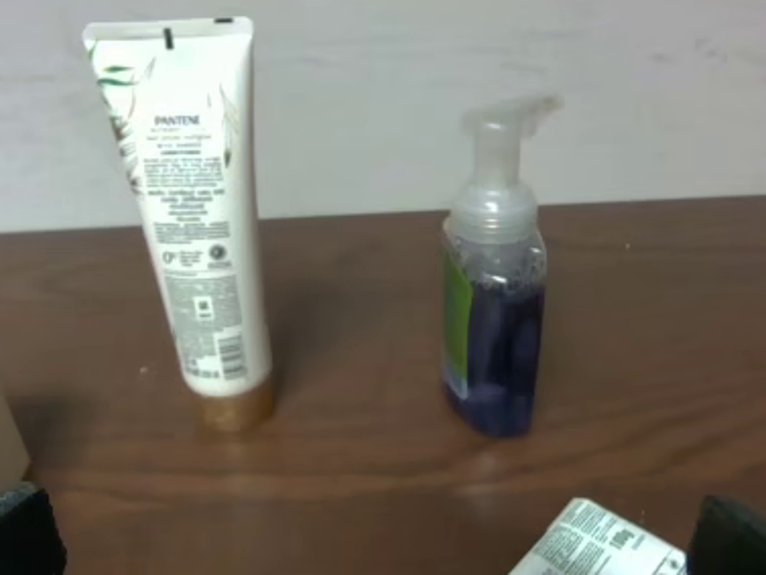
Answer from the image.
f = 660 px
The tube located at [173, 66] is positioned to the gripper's left.
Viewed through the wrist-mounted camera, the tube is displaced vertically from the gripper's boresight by 0.047 meters up.
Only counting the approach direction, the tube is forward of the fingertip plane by 0.229 meters.
